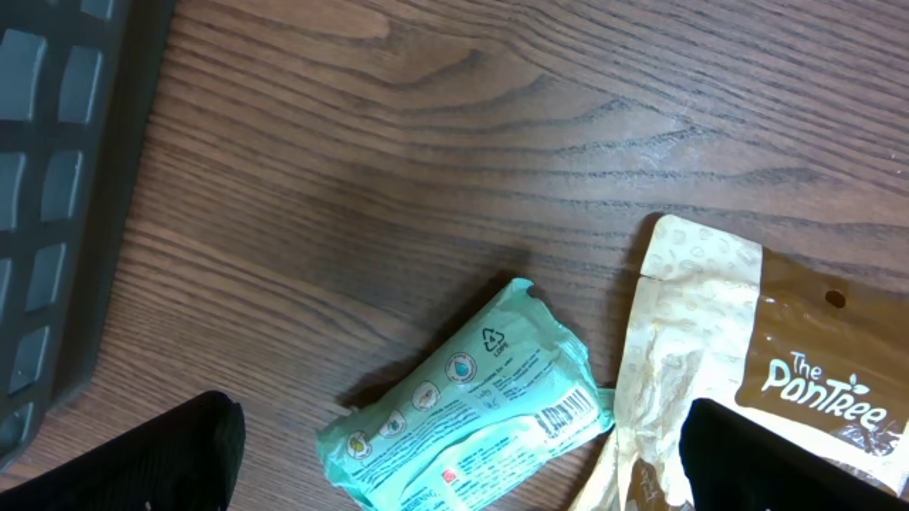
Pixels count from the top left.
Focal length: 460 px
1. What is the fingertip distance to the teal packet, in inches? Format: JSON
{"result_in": 4.2}
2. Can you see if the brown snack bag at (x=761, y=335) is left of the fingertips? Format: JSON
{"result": false}
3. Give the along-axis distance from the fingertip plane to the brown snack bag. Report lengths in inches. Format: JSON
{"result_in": 2.8}
